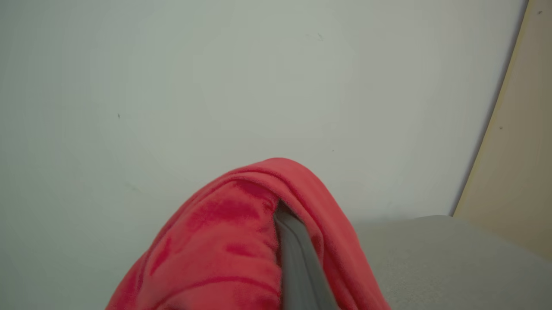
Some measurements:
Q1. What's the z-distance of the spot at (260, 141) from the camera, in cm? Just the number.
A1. 54.3

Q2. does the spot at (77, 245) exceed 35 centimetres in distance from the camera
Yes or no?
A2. Yes.

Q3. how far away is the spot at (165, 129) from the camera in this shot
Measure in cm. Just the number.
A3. 45.8

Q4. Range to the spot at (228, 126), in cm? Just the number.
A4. 50.3

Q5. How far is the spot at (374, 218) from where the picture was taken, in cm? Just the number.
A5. 78.9

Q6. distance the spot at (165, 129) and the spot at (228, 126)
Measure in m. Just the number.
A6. 0.138

